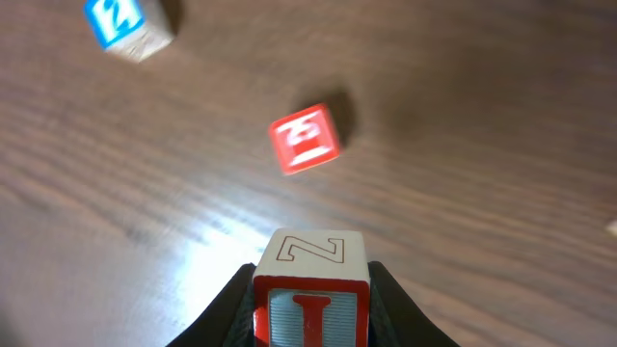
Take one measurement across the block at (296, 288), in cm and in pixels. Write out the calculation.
True size ≈ 2.9 cm
Edges: (254, 288), (369, 288)
Size in the image = 369 - 254 = 115 px
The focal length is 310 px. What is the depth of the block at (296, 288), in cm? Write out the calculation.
Depth = focal length * true size / size in the image = 310 * 2.9 / 115 = 7.8 cm
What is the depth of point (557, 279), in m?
0.183
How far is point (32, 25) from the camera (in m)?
0.216
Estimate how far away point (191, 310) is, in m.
0.220
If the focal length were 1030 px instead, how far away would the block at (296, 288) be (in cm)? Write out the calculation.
Depth = focal length * true size / size in the image = 1030 * 2.9 / 115 = 26.0 cm
